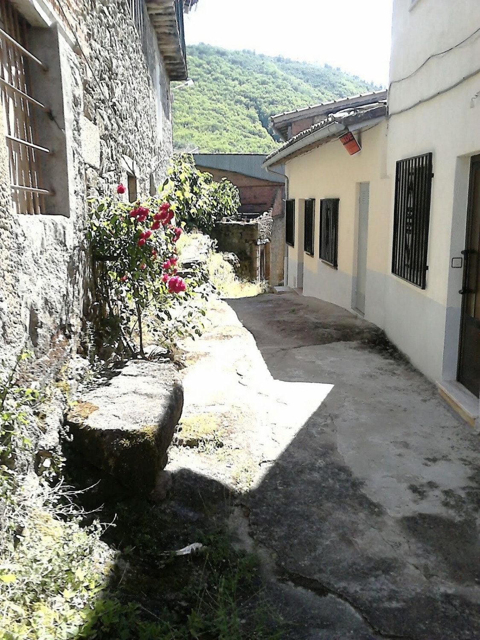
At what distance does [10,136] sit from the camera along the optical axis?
323cm

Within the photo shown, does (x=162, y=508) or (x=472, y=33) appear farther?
(x=472, y=33)

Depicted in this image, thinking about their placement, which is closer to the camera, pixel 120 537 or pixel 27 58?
pixel 120 537

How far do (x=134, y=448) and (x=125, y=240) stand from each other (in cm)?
188

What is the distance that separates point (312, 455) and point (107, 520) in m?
1.55

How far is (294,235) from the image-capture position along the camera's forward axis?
13.1 m

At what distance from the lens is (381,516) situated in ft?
10.3

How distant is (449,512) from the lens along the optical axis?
315 centimetres

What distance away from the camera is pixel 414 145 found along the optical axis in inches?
226

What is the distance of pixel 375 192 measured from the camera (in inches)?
288

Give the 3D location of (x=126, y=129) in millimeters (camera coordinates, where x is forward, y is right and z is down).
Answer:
(6422, -1333, -2242)

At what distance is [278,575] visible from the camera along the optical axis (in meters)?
2.68

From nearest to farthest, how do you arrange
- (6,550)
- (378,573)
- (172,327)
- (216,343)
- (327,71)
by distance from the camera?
(6,550)
(378,573)
(172,327)
(216,343)
(327,71)

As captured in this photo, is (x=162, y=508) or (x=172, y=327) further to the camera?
(x=172, y=327)

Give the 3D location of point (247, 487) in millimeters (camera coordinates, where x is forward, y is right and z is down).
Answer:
(3404, 48, 1045)

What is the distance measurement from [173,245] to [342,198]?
479 cm

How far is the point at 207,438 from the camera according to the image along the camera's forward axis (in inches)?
154

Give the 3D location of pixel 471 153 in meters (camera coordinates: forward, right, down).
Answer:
(4.36, 1.84, -1.33)

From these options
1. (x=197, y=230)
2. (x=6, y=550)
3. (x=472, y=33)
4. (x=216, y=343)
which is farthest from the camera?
(x=197, y=230)

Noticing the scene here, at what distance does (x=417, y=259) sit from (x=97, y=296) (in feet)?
10.7

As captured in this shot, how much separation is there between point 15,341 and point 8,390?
1.28 ft

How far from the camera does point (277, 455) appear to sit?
381 cm

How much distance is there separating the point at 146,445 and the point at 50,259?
1.28 meters
